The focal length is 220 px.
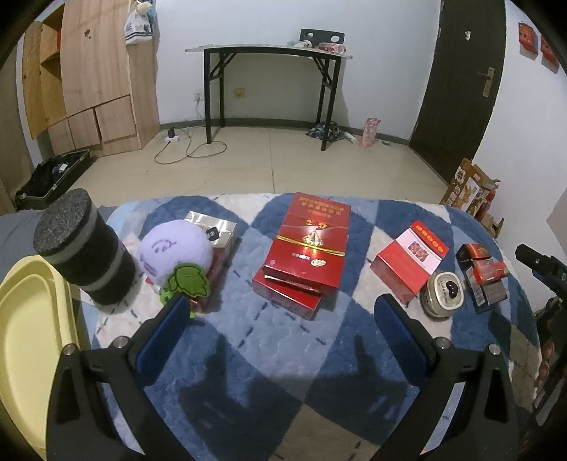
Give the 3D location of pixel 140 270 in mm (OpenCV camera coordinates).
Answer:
(-149, 40, 194)

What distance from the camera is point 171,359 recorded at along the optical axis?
143 mm

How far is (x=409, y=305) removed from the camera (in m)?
0.19

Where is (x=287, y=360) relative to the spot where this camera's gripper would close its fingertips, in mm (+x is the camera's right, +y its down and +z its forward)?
(5, 69, 25)

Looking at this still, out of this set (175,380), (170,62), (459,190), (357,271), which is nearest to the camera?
(175,380)

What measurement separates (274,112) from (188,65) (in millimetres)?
884

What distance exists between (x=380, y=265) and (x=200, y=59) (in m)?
1.94

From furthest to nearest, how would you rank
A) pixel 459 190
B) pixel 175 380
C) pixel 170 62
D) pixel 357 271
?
pixel 170 62, pixel 459 190, pixel 357 271, pixel 175 380

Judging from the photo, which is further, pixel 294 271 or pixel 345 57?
pixel 345 57

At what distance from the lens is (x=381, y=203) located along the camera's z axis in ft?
0.96

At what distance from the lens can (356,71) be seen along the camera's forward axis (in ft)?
4.65

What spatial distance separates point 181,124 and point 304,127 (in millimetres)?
1117

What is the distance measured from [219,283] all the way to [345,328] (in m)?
0.12

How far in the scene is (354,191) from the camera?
1.20 meters

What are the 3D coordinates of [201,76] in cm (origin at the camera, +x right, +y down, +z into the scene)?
(-66.0, -128.8, 138.4)

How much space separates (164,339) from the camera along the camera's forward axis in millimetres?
74

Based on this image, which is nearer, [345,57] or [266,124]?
[345,57]

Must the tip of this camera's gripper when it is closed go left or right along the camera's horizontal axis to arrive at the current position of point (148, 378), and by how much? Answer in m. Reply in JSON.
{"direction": "left", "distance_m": 0.049}

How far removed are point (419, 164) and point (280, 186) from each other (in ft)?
4.65

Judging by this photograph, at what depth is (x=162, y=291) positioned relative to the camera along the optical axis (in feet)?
0.49

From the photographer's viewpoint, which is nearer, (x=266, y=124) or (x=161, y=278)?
(x=161, y=278)

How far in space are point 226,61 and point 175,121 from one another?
715 mm

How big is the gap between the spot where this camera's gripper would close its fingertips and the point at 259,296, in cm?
6.9

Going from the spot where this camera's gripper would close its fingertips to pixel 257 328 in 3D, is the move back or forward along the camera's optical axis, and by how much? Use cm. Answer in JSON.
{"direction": "forward", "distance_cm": 4.2}

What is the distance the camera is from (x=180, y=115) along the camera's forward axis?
1598 millimetres

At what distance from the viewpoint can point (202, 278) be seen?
0.518 ft

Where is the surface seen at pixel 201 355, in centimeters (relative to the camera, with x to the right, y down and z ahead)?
(-6.6, 10.1, 15.0)
